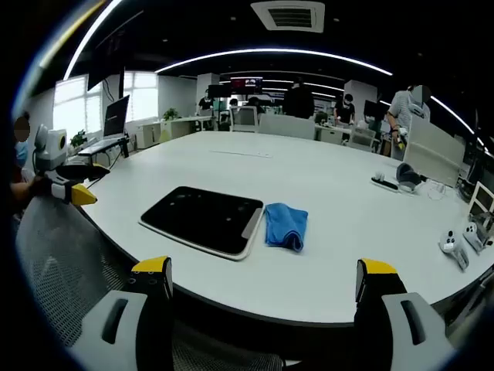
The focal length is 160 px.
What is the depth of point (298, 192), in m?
0.40
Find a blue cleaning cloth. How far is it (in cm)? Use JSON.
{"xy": [287, 222], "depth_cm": 25.2}
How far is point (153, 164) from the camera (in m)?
0.56
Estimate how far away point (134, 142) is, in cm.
385.1
